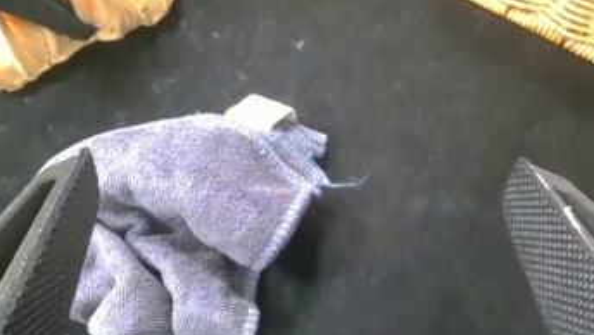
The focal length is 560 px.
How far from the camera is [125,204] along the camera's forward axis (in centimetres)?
23.2

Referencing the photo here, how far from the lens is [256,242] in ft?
0.746

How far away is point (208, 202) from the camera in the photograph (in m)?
0.223

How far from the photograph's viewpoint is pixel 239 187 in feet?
0.752

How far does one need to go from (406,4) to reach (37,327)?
273mm

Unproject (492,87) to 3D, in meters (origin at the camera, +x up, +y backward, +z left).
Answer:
(0.038, -0.282, -0.094)

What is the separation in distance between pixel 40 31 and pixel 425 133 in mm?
222

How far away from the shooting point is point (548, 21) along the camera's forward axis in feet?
0.925

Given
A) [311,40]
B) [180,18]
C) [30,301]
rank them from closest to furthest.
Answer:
[30,301], [311,40], [180,18]

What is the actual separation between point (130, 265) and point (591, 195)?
7.88 inches

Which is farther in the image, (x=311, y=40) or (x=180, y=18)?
(x=180, y=18)

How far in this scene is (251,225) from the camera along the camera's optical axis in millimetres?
226

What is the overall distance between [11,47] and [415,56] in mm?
225

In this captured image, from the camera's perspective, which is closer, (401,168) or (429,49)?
(401,168)

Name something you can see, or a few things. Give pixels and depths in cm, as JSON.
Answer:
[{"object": "cloth", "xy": [194, 239], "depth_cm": 23.9}]

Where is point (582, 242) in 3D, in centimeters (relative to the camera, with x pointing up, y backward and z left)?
(-1.3, -10.0, -4.9)

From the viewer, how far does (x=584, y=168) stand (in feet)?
0.841

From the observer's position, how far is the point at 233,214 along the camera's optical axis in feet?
0.736
